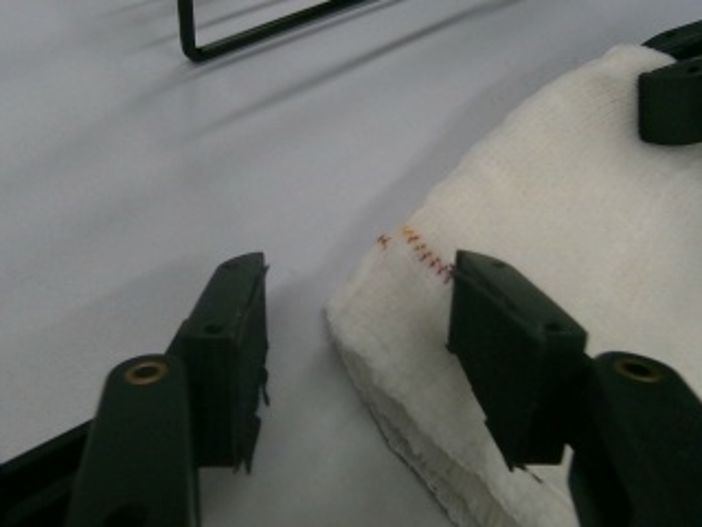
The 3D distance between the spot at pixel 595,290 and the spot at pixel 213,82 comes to 12.4 centimeters.
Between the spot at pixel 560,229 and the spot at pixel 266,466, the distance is 9.0 centimeters.
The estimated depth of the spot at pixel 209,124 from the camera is 14.1 centimeters.
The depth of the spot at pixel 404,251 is 10.4 centimeters.
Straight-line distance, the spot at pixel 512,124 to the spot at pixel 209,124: 8.8 centimeters.
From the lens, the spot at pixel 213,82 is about 14.9 centimeters away.
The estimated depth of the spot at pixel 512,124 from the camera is 13.7 centimeters.
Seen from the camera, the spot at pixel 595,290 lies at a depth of 11.5 centimeters.
